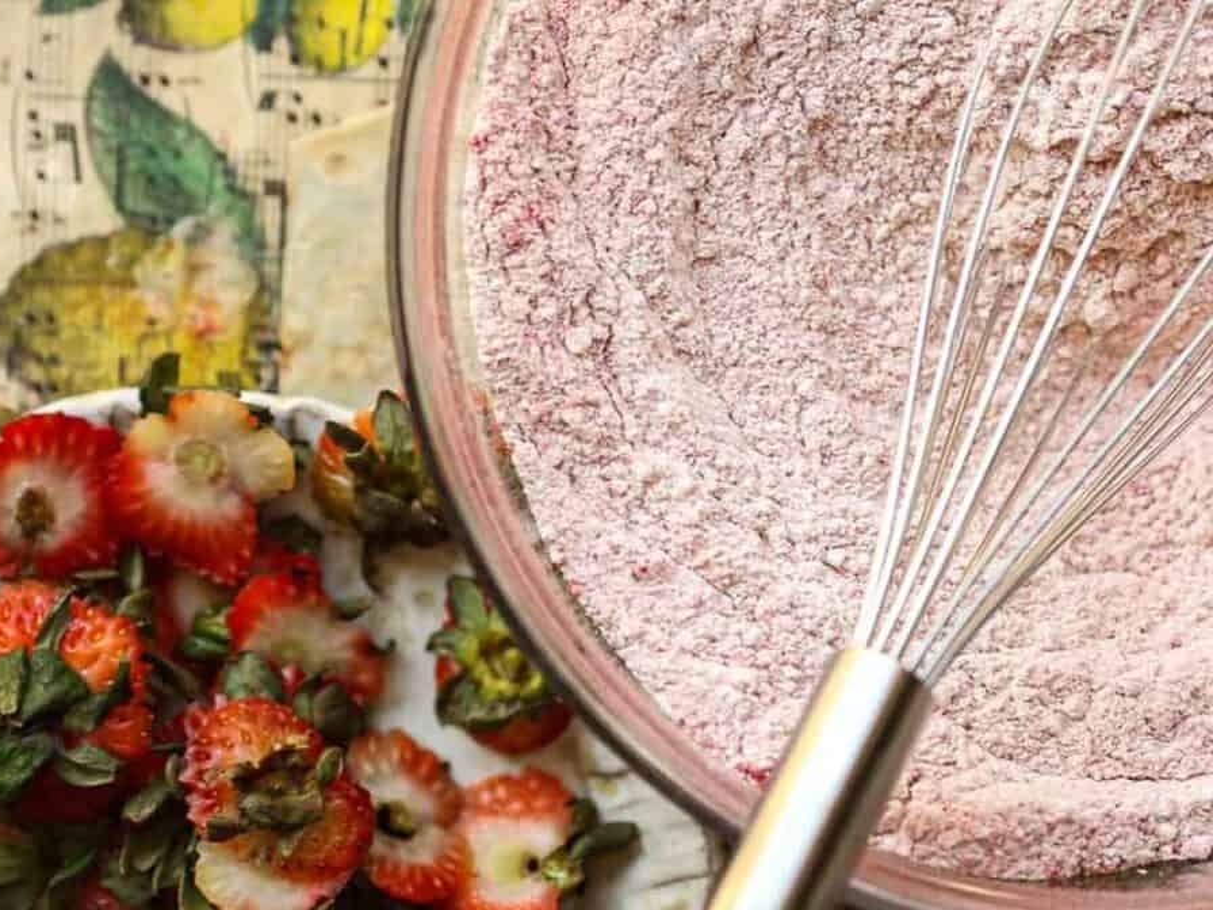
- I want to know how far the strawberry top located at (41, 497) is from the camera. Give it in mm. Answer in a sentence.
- The depth of the strawberry top located at (41, 497) is 493 mm.
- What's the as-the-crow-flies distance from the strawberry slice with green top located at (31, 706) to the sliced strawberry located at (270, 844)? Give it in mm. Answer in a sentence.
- The distance separating the strawberry slice with green top located at (31, 706) and the sliced strawberry located at (270, 844) is roughly 48 mm.
